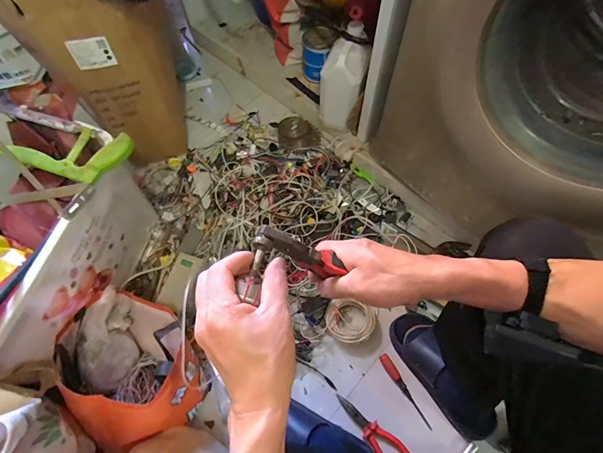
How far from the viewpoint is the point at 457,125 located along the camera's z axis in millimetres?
615

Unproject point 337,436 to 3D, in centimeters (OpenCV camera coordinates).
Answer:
(7.1, 42.0, 65.9)

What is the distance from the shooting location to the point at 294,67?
106.8 centimetres

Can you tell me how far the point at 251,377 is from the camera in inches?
10.09

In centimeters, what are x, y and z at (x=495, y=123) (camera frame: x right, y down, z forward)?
(32.3, -17.1, 54.7)

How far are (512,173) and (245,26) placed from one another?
3.495ft

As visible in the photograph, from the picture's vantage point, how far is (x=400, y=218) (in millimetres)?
903

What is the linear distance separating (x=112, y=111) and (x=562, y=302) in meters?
0.976

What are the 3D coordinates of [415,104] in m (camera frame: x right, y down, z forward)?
(0.232, -0.248, 0.666)

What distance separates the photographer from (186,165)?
100.2 centimetres

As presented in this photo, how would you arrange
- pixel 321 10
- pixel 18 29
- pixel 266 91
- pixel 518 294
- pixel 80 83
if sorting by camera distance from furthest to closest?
1. pixel 266 91
2. pixel 321 10
3. pixel 80 83
4. pixel 18 29
5. pixel 518 294

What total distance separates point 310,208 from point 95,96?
598 millimetres

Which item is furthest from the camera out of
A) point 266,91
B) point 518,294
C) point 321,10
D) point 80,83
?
point 266,91

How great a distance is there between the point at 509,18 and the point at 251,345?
1.913 feet

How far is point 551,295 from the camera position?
0.312 metres

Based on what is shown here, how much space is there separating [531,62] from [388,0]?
0.265 m

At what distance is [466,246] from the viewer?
820mm

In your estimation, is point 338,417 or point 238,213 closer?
point 338,417

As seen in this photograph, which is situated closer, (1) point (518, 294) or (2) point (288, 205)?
(1) point (518, 294)

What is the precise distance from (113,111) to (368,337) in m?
0.845

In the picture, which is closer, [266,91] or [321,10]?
[321,10]

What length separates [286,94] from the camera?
112.7 centimetres

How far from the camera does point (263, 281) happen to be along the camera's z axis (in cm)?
30.3
